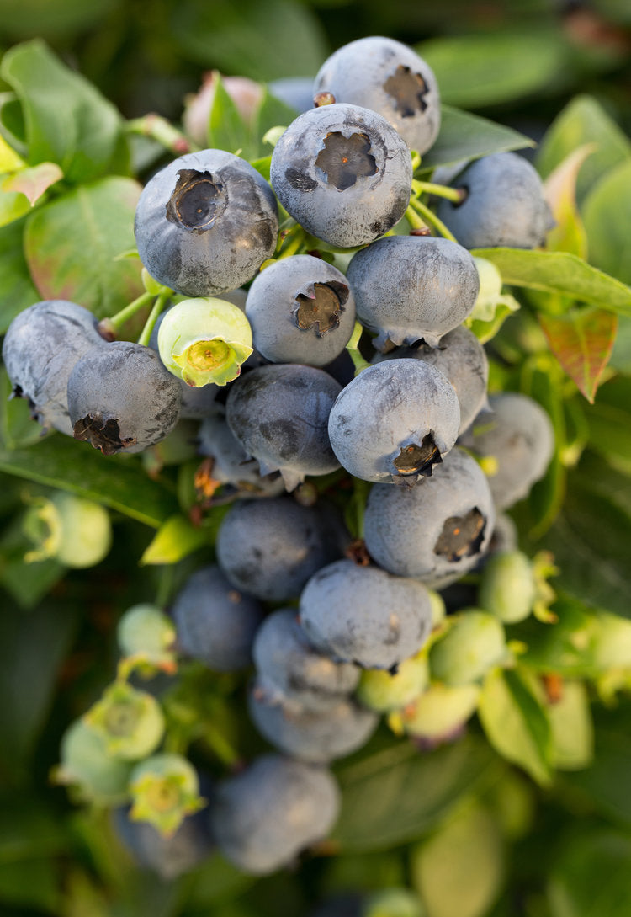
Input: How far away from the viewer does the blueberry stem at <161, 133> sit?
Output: 6.8 inches.
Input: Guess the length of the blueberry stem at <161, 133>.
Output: 0.4 inches.
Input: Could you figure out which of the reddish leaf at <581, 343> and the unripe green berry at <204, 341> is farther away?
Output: The reddish leaf.
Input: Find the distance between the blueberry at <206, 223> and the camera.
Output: 5.0 inches.
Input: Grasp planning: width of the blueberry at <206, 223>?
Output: 0.6 inches.
